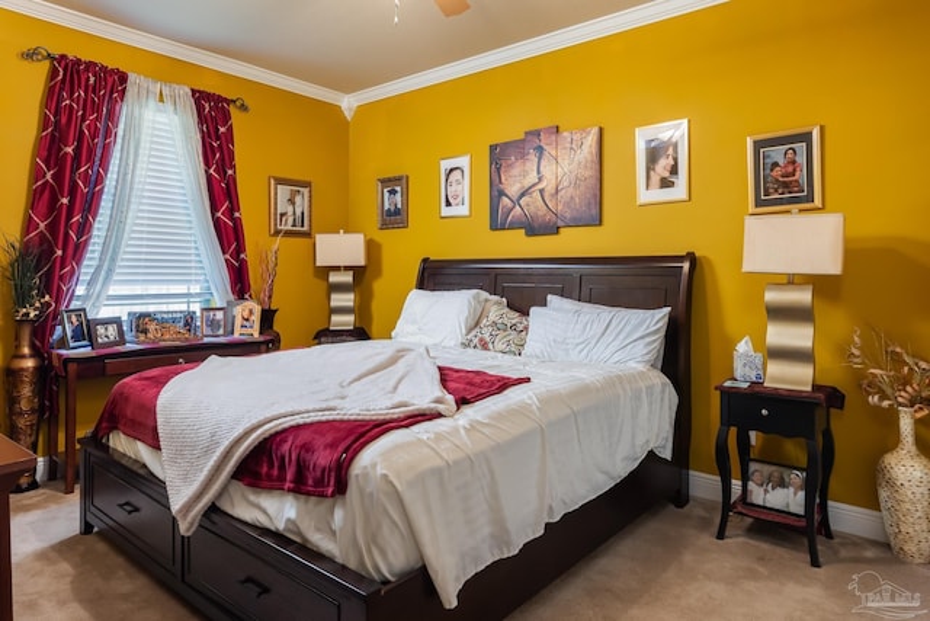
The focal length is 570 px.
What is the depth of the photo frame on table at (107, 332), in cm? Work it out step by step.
Endpoints: (89, 332), (124, 332)
Real span ≈ 21.4 cm
Span in the image = 124 - 89 = 35 px
Distance from the camera = focal length × real span / span in the image = 570 × 21.4 / 35 = 348.5 cm
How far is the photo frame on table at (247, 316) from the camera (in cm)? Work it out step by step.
Endpoints: (247, 300), (247, 336)
Real span ≈ 26.2 cm
Span in the image = 336 - 300 = 36 px
Distance from the camera = focal length × real span / span in the image = 570 × 26.2 / 36 = 414.8 cm
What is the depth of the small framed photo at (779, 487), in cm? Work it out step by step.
Endpoints: (747, 481), (805, 493)
Real span ≈ 27.5 cm
Span in the image = √((805 - 747)² + (493 - 481)²) = 59 px
Distance from the camera = focal length × real span / span in the image = 570 × 27.5 / 59 = 265.7 cm
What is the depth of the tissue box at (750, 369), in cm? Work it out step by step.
Endpoints: (748, 352), (748, 382)
Real span ≈ 14.6 cm
Span in the image = 382 - 352 = 30 px
Distance from the camera = focal length × real span / span in the image = 570 × 14.6 / 30 = 277.4 cm
